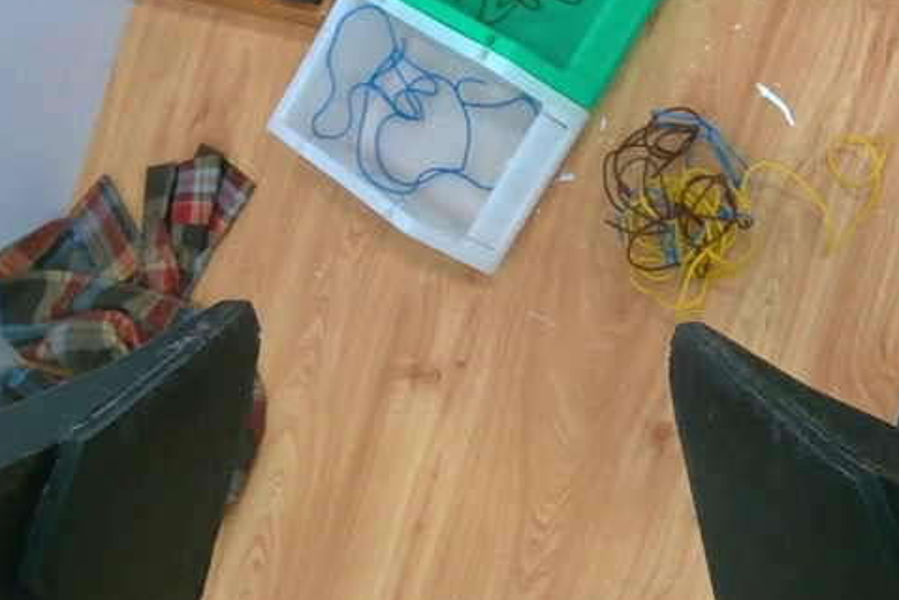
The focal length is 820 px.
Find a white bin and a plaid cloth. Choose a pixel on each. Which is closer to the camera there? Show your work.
White bin: at (424, 123), depth: about 58.6 cm
Plaid cloth: at (81, 292), depth: about 69.4 cm
Depths: 58.6 < 69.4
Answer: white bin
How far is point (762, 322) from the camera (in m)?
0.465
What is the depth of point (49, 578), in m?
0.078
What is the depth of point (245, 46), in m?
0.688
